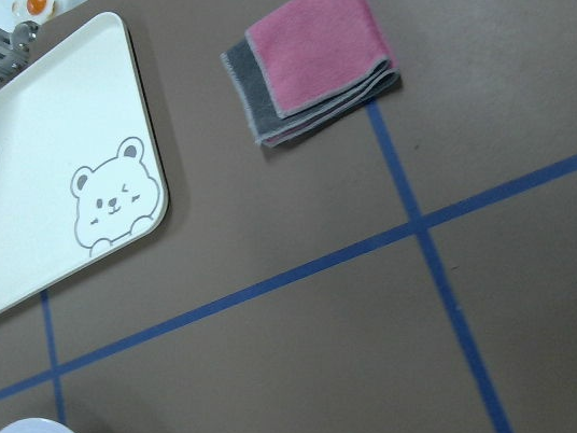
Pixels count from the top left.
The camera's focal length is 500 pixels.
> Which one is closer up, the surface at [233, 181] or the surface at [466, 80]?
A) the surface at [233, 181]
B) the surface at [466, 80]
B)
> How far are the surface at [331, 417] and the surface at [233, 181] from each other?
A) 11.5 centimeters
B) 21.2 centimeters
B)
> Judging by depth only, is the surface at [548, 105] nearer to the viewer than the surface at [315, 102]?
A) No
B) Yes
B)
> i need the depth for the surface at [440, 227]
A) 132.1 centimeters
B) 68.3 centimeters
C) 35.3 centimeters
C)
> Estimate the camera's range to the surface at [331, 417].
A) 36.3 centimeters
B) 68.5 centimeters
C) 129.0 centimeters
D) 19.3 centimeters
A)
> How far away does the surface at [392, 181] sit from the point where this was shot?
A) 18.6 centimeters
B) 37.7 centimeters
B)
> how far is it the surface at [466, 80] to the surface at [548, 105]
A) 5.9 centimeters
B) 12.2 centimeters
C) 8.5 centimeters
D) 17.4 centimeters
A)
